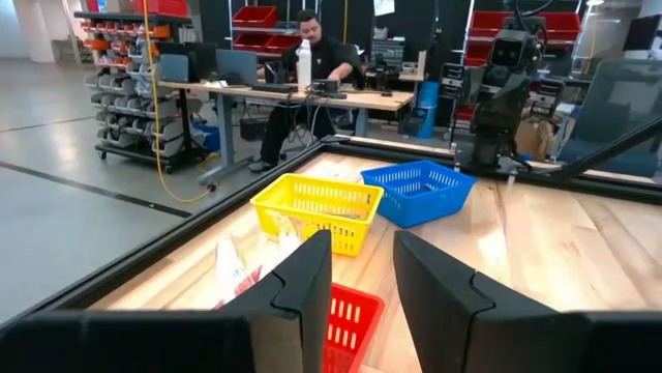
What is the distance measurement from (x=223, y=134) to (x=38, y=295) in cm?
187.9

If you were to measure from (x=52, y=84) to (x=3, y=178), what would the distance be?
3261 millimetres

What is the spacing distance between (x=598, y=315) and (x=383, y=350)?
0.283 metres

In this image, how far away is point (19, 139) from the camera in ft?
11.506

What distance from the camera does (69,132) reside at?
384.0 cm

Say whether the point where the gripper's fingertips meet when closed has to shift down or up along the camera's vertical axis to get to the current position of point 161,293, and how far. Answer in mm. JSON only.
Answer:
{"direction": "down", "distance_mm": 86}

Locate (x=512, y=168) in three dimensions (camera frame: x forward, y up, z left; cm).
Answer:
(69.9, 4.5, -37.5)

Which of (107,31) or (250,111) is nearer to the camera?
(107,31)

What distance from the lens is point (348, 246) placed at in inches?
16.07

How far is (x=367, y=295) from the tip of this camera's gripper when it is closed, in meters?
0.171

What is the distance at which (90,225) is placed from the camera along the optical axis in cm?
204.9

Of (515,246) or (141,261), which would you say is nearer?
(141,261)

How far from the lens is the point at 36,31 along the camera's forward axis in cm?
468.2

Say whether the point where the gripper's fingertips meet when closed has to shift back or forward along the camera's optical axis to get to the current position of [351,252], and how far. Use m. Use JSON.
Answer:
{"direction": "forward", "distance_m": 0.302}

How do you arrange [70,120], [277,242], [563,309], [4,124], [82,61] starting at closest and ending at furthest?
[563,309] → [277,242] → [4,124] → [70,120] → [82,61]

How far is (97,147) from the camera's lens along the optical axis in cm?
326.7

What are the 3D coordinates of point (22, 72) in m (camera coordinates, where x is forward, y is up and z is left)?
(5.077, 1.798, 4.769)

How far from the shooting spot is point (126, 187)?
102.37 inches

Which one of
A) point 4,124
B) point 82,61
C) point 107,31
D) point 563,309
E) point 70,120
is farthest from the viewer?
point 82,61

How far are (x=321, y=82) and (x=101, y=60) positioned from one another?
2384 millimetres

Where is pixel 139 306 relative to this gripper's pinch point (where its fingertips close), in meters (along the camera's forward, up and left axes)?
(0.212, -0.094, 0.199)

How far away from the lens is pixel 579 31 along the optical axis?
376.6cm

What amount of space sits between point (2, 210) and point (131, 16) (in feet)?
6.140

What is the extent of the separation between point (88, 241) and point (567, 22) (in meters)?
5.050

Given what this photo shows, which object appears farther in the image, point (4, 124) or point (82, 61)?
point (82, 61)

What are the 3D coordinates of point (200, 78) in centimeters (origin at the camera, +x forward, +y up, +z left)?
(277.7, 92.7, 111.4)

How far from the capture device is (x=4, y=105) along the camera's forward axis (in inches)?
168.46
